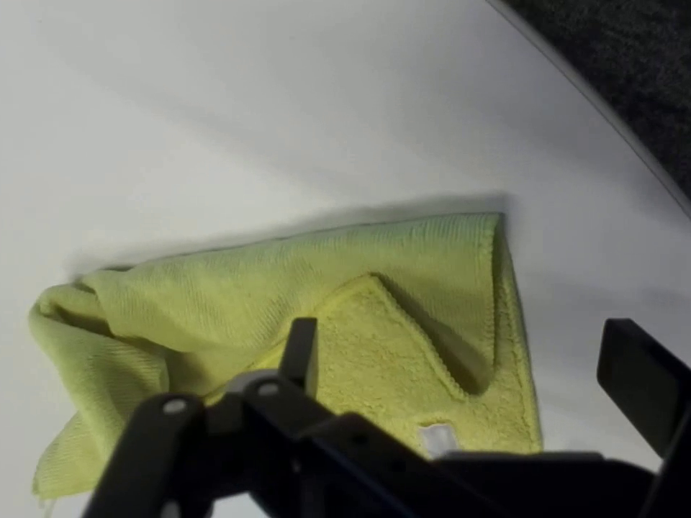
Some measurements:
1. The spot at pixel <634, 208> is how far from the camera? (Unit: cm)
18.5 cm
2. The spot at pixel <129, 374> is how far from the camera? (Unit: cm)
25.0 cm
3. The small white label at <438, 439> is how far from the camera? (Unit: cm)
26.2 cm
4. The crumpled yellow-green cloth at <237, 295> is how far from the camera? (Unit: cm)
23.8 cm
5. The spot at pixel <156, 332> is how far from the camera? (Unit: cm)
25.4 cm
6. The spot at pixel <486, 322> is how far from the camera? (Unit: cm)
21.5 cm
